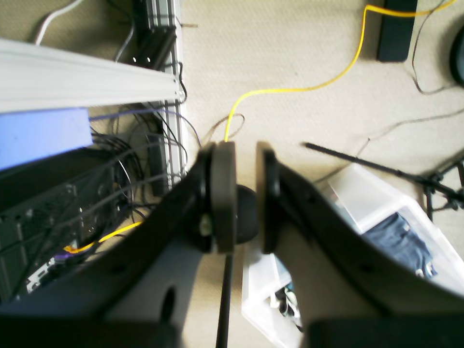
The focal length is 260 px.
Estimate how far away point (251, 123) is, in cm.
82.6
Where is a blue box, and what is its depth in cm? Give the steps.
Position in the image: (11, 137)
Opposite edges: (7, 113), (14, 165)
Apparent span = sqrt((14 - 7)**2 + (165 - 113)**2) = 52 px
Real span ~ 4.0 cm
Depth = focal length * real span / apparent span = 260 * 4.0 / 52 = 20.0 cm
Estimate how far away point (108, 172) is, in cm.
74.6
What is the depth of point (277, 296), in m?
0.790
